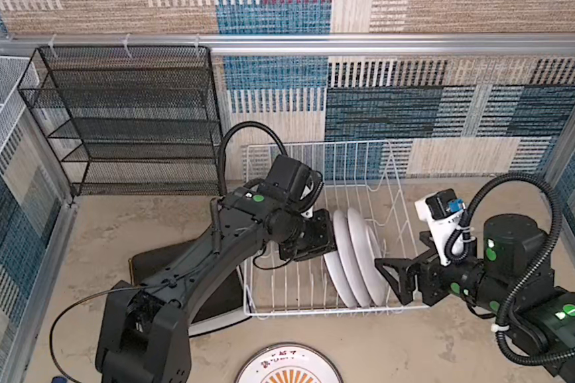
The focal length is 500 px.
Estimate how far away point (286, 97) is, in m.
1.089
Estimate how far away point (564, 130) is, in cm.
115.0
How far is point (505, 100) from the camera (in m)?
1.104
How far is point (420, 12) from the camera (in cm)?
94.0
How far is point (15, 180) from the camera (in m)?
1.052
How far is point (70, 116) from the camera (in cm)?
107.3
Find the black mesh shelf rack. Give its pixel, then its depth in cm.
(103, 110), 109.7 cm
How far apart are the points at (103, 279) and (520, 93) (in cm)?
97.6
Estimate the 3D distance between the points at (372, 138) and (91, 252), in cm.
68.9
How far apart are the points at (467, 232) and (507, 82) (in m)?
0.588
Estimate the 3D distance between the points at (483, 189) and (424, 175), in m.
0.673
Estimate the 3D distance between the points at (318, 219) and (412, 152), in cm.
48.7
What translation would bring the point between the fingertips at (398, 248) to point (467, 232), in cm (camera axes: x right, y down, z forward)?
6.0, -2.4, -12.1
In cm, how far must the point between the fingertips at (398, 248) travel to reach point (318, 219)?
14.5
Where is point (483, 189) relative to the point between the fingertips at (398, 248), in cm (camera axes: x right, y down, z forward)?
7.0, -7.7, -14.5
